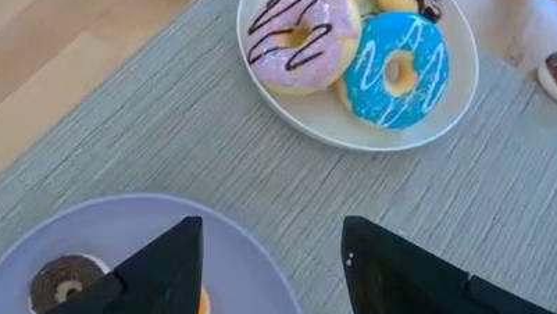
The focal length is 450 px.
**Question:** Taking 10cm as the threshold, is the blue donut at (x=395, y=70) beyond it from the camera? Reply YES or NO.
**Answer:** YES

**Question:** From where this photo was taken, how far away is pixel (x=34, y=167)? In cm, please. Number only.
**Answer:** 28.1

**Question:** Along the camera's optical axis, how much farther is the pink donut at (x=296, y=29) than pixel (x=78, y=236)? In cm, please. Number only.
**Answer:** 6.9

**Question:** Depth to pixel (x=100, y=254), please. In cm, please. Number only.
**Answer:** 26.4

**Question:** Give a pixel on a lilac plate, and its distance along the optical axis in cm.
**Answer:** (x=256, y=292), 27.5cm

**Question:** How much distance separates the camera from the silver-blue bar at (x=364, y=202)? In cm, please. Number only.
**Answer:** Can't see any silver-blue bar

